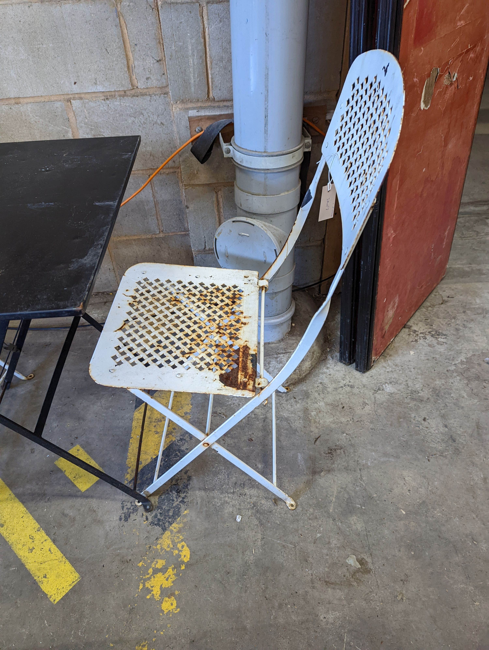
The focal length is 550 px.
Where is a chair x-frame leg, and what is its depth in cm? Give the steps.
Position in the image: (210, 443)
Opposite edges: (128, 389), (294, 502)
Apparent size = √((294 − 128)² + (502 − 389)²) = 201 px
True size ≈ 43.1 cm
Distance from the camera = focal length × true size ÷ apparent size = 550 × 43.1 ÷ 201 = 117.9 cm
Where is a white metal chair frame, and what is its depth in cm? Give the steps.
Position in the image: (356, 196)
Opposite edges: (149, 495), (395, 60)
Apparent size = √((395 − 149)² + (495 − 60)²) = 500 px
True size ≈ 95.1 cm
Distance from the camera = focal length × true size ÷ apparent size = 550 × 95.1 ÷ 500 = 104.6 cm
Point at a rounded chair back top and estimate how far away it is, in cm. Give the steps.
Position in the image: (364, 137)
Opposite edges: (343, 264), (380, 49)
Apparent size = √((380 − 343)² + (264 − 49)²) = 218 px
True size ≈ 40.3 cm
Distance from the camera = focal length × true size ÷ apparent size = 550 × 40.3 ÷ 218 = 101.7 cm
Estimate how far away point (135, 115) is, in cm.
159.2
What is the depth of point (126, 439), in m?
1.498
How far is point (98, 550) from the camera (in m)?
1.255
